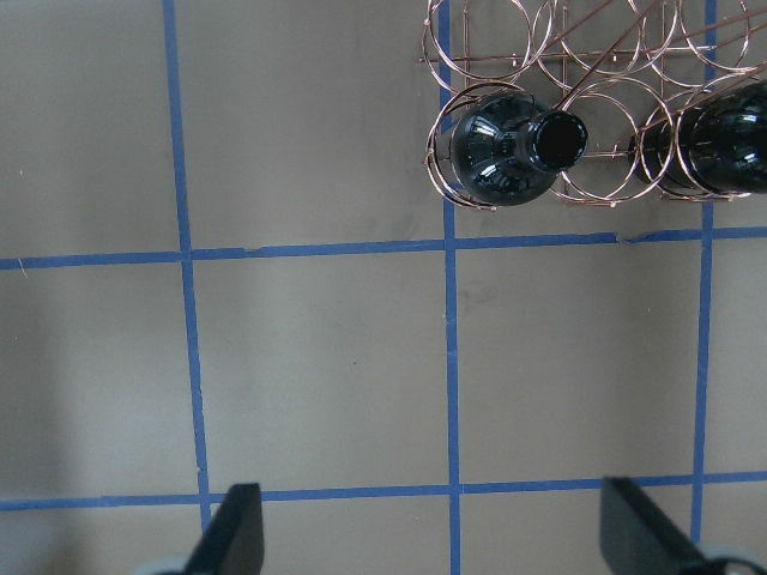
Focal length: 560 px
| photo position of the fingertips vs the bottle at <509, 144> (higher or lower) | lower |
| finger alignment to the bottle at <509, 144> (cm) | right: 5.7 and up: 12.0 |
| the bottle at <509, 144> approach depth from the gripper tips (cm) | 16.6 |
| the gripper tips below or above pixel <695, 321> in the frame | below |
